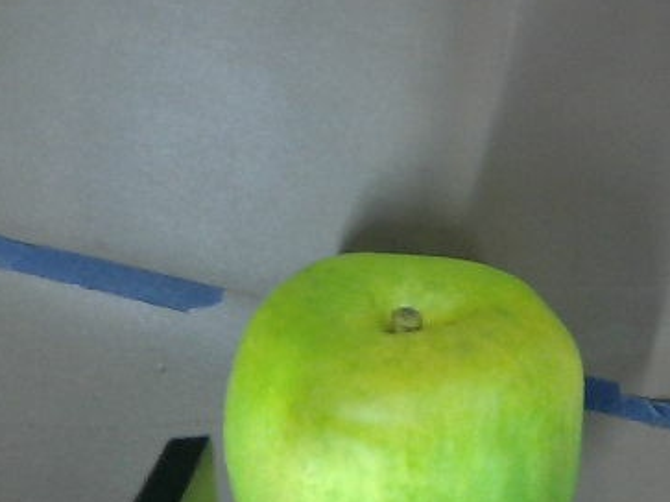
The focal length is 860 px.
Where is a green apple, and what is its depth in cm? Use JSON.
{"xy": [405, 419], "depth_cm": 16.3}
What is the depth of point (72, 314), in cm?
24.4
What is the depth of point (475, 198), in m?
0.219
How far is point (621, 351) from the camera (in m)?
0.225
